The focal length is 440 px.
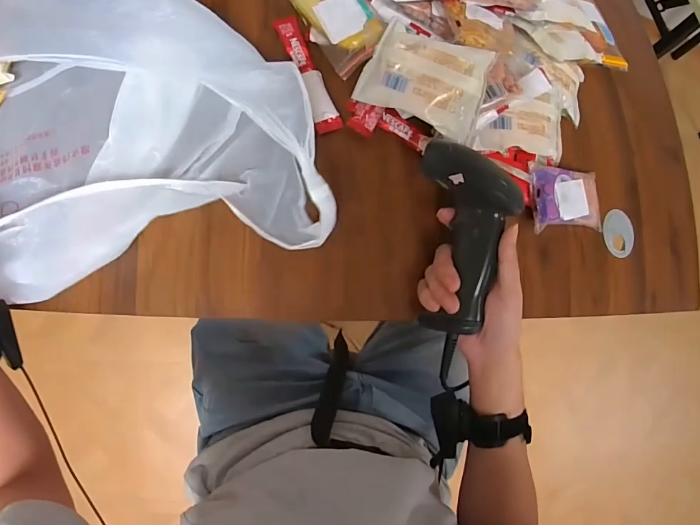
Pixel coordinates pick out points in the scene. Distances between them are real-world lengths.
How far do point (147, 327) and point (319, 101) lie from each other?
78.6cm

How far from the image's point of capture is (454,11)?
41.2 centimetres

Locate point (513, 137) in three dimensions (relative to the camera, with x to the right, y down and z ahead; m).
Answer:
(0.182, -0.131, 0.438)

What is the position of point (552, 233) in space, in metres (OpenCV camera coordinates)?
(0.238, -0.033, 0.471)

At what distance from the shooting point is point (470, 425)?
42.1cm

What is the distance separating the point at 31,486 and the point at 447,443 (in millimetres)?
417

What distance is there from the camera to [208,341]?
1.807 feet

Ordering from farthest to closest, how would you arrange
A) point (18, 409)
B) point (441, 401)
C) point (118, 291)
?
point (441, 401), point (118, 291), point (18, 409)

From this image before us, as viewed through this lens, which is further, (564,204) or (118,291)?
(564,204)

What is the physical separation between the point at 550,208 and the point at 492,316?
140 millimetres

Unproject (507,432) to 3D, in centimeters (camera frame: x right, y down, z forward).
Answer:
(16.6, 16.3, 39.9)

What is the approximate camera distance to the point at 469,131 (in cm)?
40.6

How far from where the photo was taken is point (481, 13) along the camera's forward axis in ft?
1.372

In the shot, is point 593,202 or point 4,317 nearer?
point 4,317

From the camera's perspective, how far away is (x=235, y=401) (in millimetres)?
516

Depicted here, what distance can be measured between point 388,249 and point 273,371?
217 millimetres

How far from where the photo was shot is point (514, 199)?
0.373m

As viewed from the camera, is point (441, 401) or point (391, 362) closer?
point (441, 401)

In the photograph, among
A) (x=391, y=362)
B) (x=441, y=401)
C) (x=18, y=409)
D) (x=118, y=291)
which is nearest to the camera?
(x=18, y=409)

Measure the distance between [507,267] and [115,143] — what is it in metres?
0.403

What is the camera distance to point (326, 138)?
1.464 ft

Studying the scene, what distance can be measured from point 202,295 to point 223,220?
77mm

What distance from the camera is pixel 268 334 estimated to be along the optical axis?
57.2cm
